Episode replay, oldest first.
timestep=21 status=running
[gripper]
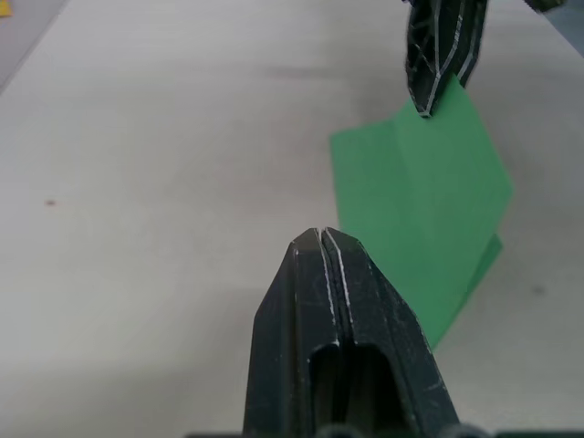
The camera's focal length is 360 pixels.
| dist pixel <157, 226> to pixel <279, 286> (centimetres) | 11.8 |
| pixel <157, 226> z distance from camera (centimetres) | 17.3 |
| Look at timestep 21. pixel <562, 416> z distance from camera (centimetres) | 12.5 |
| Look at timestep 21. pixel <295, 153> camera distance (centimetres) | 20.1 |
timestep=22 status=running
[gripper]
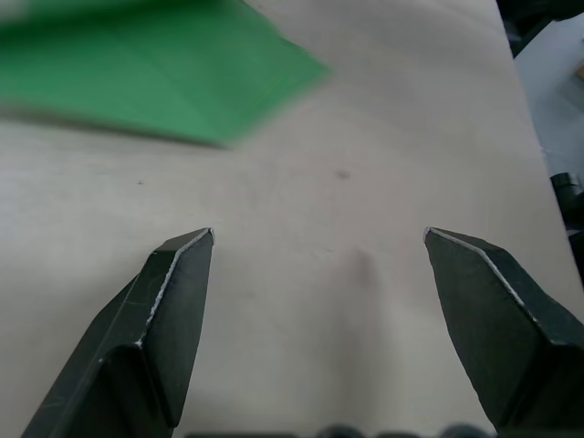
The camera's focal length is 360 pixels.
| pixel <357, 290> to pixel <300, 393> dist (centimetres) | 3.7 |
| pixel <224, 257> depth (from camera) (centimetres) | 11.1 |
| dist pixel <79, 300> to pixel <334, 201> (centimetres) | 8.8 |
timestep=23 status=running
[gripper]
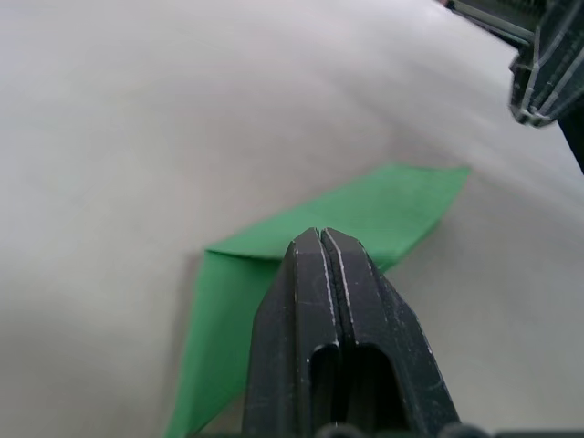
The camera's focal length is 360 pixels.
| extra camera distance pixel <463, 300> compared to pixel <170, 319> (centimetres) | 3.3 |
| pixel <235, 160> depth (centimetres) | 13.4 |
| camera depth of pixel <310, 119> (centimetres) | 17.1 |
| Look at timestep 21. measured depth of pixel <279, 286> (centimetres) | 7.3 |
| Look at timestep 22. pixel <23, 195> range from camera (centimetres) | 10.3 |
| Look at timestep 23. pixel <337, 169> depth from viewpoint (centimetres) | 15.1 |
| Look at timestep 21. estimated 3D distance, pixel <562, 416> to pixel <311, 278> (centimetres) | 12.2 |
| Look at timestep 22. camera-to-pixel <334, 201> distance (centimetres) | 13.6 |
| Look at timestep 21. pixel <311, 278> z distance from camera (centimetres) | 7.0 |
